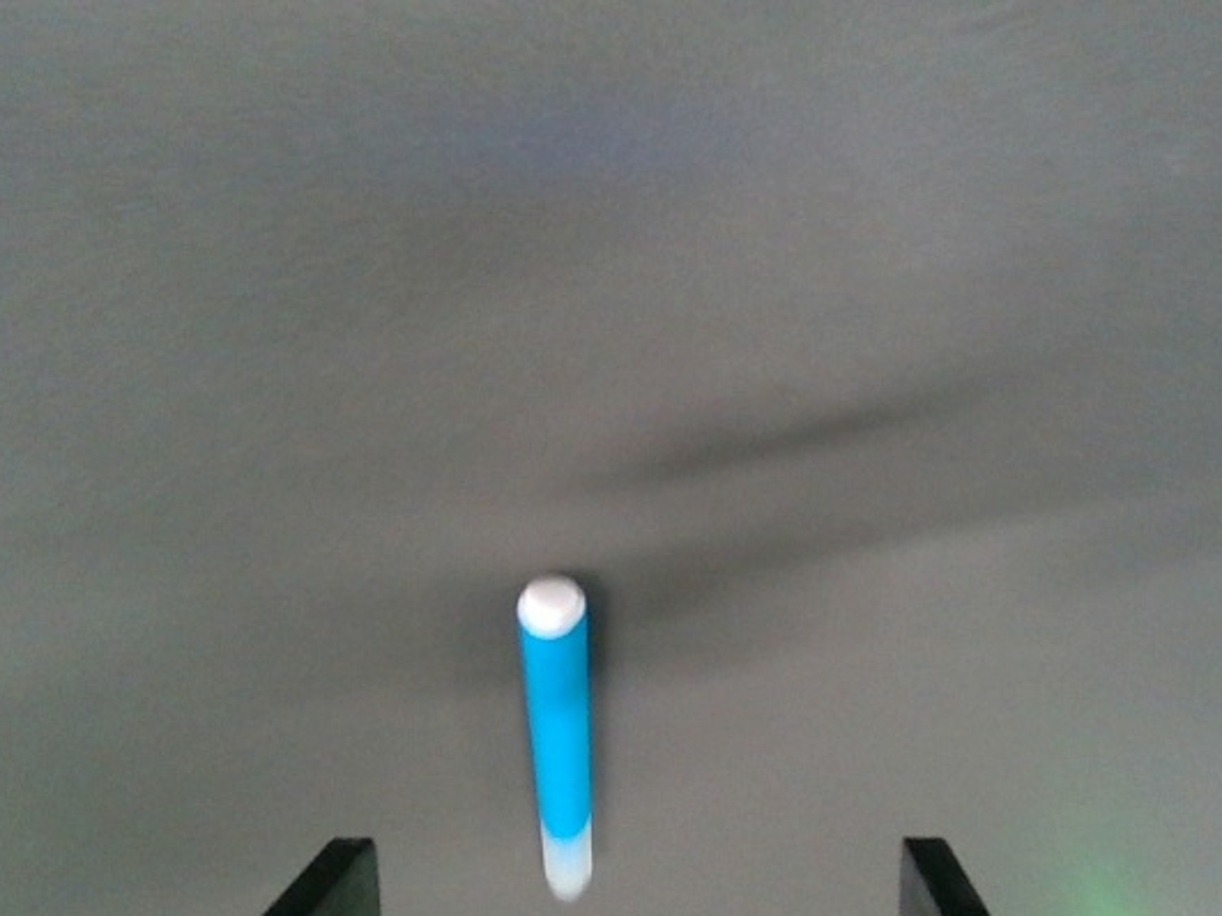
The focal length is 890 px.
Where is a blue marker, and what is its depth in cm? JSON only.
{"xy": [553, 604], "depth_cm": 20.1}
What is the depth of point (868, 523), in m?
0.200
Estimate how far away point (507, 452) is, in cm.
18.1
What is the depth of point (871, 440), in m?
0.185
